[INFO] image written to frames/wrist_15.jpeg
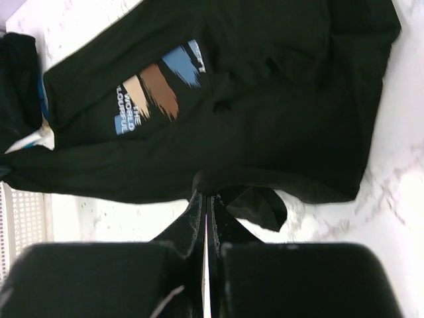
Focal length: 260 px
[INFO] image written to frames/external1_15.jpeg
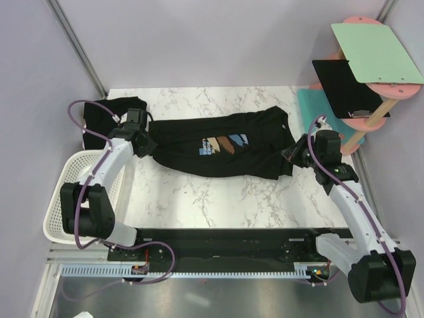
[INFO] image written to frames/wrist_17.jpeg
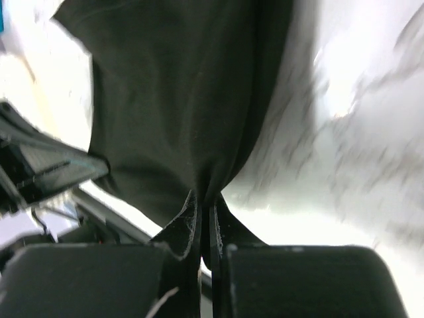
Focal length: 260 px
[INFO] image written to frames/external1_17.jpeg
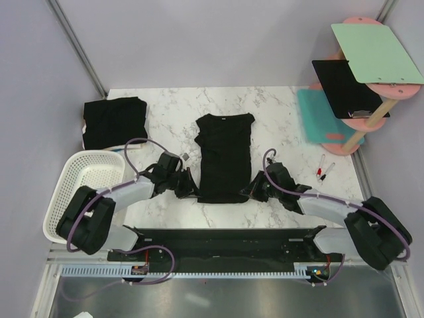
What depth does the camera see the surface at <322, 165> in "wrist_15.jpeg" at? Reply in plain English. I'd say 26 centimetres.
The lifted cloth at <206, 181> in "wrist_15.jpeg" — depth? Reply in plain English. Looks like 14 centimetres.
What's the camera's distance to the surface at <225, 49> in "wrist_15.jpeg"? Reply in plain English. That's 32 centimetres.
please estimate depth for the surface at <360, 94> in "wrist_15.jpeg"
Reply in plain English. Around 24 centimetres.
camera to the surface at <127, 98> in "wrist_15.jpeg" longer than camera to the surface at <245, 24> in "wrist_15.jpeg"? yep
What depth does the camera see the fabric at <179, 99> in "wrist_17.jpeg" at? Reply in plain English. About 18 centimetres.
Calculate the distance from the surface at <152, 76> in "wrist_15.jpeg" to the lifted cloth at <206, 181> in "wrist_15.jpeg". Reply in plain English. Roughly 31 centimetres.
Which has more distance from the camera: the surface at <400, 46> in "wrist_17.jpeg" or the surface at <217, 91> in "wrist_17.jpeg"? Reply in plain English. I think the surface at <217, 91> in "wrist_17.jpeg".
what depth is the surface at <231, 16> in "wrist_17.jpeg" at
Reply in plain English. Close to 12 centimetres.
